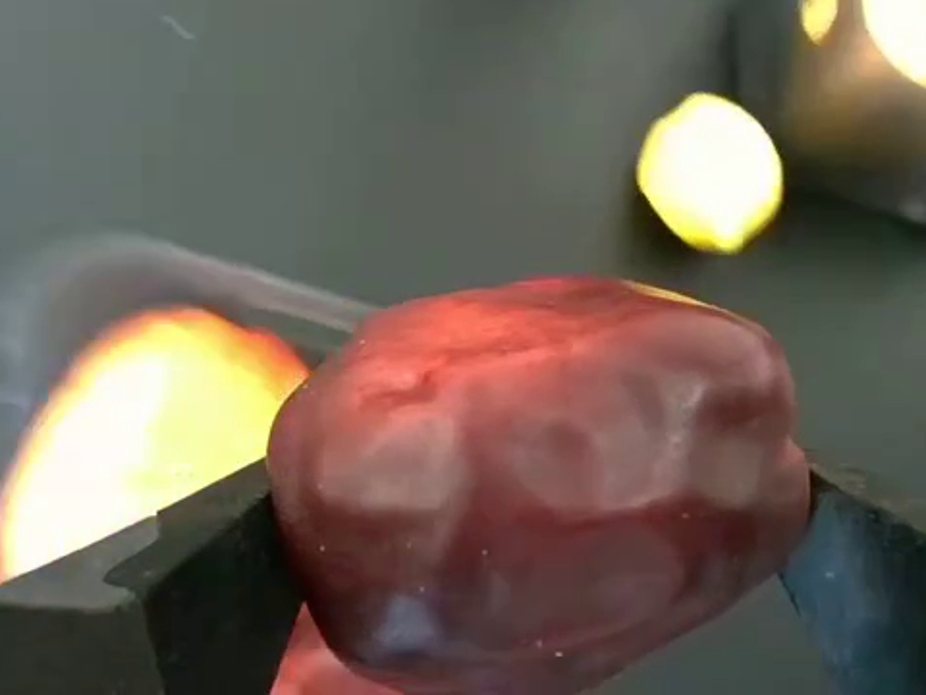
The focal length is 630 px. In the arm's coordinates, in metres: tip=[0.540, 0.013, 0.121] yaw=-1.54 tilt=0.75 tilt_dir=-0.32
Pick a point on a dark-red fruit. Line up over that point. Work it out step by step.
Dark-red fruit: at (537, 473)
Where the gripper would land: (543, 462)
Gap right in the image ≈ -0.017 m
Gap up in the image ≈ -0.009 m
Image right, in the arm's axes = (cos(yaw), sin(yaw)) = (cos(-1.54), sin(-1.54)) = (0.031, -1.000)
Image up, in the arm's axes = (-sin(yaw), cos(yaw)) = (1.000, 0.031)
Move = gap right · image right + gap up · image up = -0.017 · (0.031, -1.000) + (-0.009) · (1.000, 0.031) = (-0.010, 0.017) m
Goal = tip + move = (0.540, 0.013) + (-0.010, 0.017) = (0.530, 0.030) m
Length of the move = √((-0.010)² + 0.017²) = 0.01972 m
Lined up before the move (within 0.02 m)? 0.01972 < 0.02, so yes
